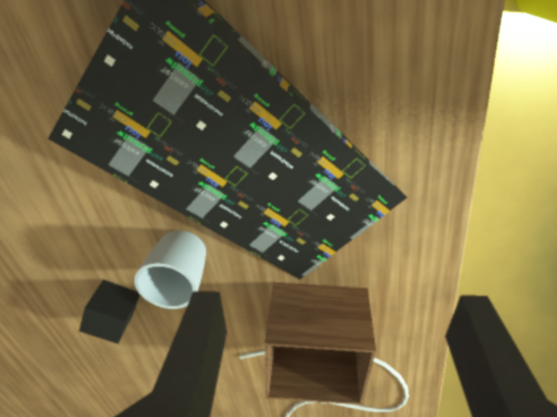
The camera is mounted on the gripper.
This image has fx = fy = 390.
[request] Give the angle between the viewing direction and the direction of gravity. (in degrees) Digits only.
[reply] 32
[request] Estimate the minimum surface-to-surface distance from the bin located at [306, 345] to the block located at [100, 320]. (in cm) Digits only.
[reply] 12.8
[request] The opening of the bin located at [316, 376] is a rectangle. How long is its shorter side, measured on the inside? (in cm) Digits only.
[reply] 7.2
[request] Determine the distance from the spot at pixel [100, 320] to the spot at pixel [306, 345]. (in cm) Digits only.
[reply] 18.9
